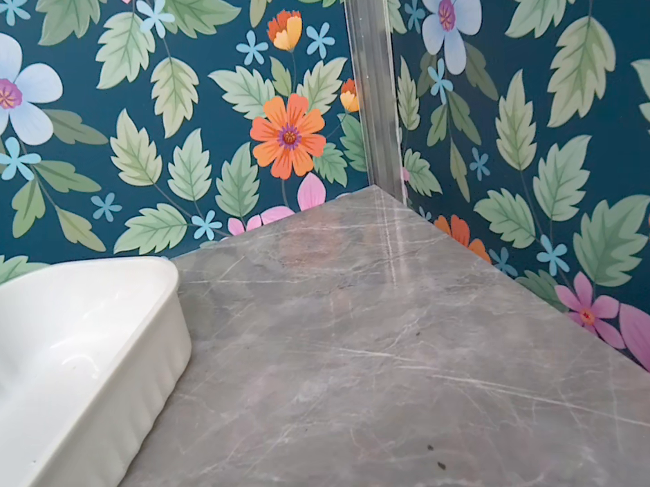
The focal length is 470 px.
the surface at (245, 333) vs the surface at (36, 85) closest ... The surface at (245, 333).
3D distance between the surface at (245, 333) and the surface at (40, 423) ... 152 mm.
estimated 3D distance, the surface at (356, 121) to the surface at (273, 200) ... 125 mm.
the surface at (541, 153) depth (from camera) ... 346 mm.
range to the surface at (273, 200) ... 530 mm.
